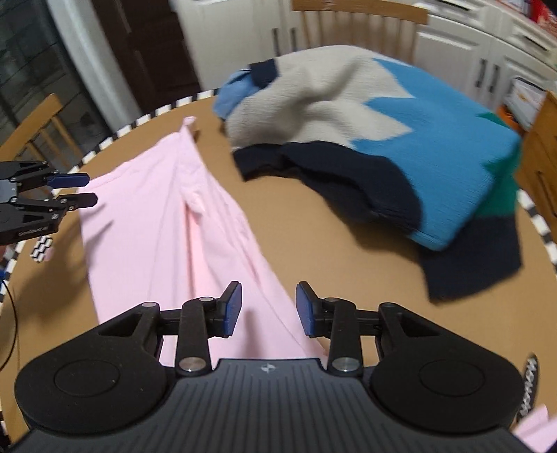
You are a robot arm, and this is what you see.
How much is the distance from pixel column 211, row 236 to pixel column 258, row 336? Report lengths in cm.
11.0

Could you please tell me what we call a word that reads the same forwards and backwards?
A palindrome

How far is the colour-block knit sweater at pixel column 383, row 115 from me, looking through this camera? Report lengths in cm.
25.3

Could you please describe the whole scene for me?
A round brown table with a black-and-white checked edge holds a pale pink garment and a bundled garment in blue, cream, green and dark navy. Black gripper jaws reach in from the bottom, and another black gripper is at the left, by the pink fabric. Wooden chairs and white cabinets can be seen in the background.

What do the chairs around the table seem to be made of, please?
The chairs seem to be made of wood.

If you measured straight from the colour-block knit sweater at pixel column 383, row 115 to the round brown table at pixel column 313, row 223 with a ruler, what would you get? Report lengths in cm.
14.8

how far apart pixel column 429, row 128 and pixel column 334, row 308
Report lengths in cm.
22.6

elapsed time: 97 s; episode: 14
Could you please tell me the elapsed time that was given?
The elapsed time given is 97 s.

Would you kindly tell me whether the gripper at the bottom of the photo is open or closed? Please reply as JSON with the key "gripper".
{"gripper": "open"}

